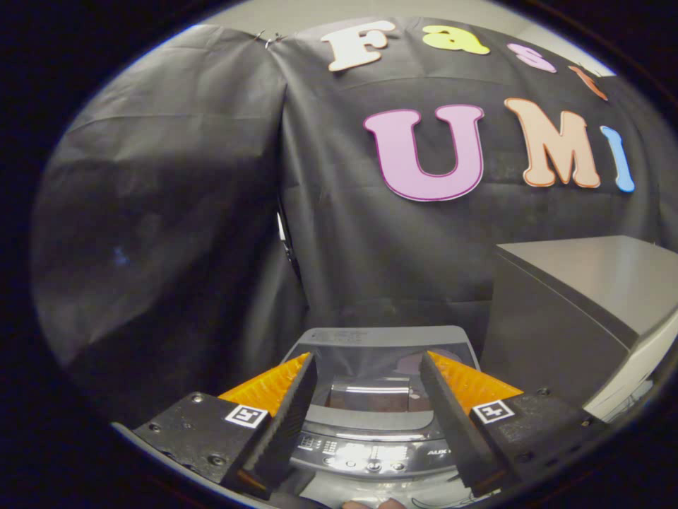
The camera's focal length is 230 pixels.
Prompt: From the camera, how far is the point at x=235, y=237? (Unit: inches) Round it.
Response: 13 in

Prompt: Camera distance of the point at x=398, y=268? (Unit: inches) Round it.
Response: 13 in

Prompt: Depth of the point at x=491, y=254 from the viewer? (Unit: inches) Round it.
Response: 11 in

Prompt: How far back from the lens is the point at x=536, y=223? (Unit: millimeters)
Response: 239 mm

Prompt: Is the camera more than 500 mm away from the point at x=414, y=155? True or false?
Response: false

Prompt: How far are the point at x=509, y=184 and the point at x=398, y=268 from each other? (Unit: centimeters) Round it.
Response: 22 cm

